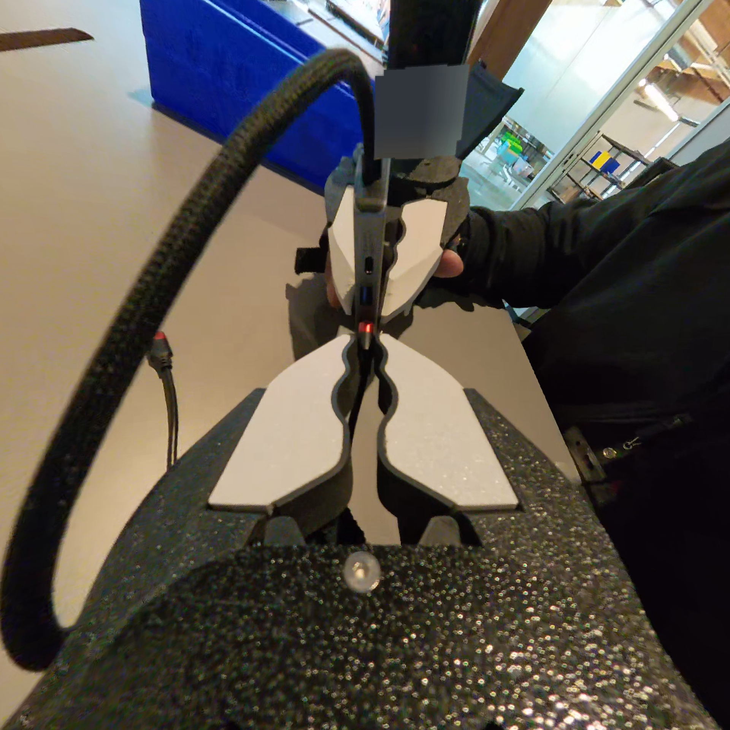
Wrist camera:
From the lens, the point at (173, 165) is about 28.2 centimetres away.
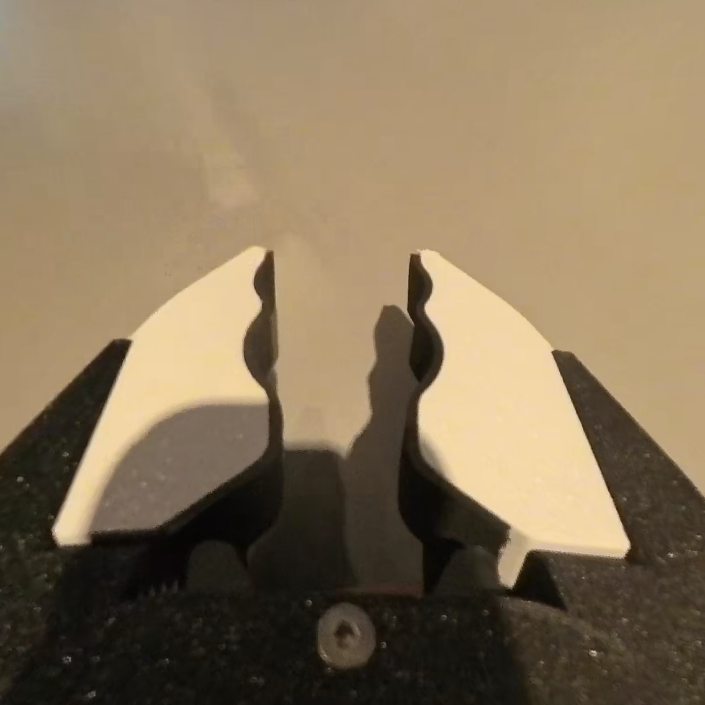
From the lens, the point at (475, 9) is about 25.3 centimetres away.
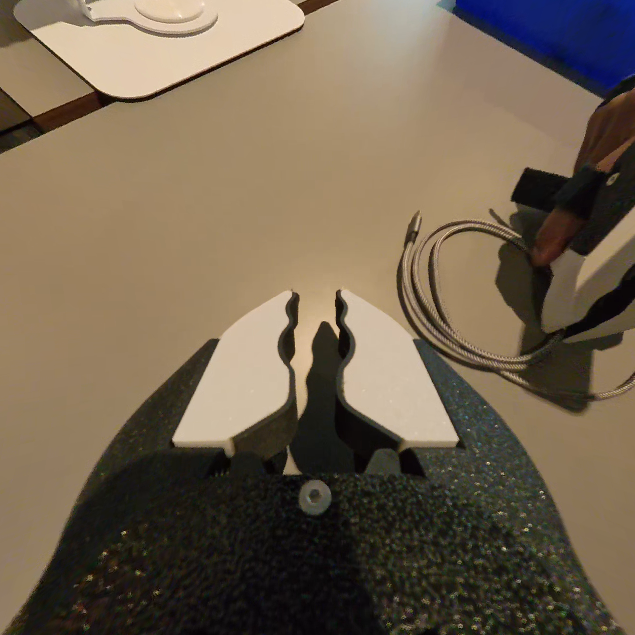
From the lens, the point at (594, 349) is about 18.1 centimetres away.
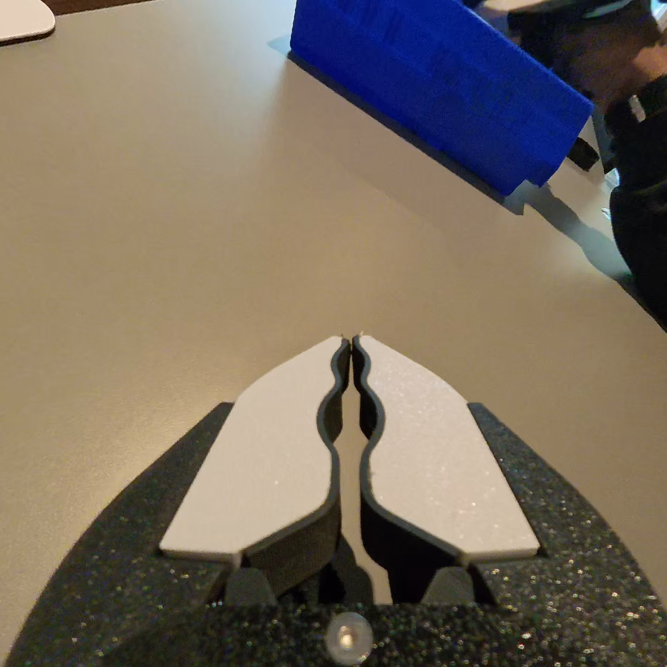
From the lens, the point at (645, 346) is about 36.3 centimetres away.
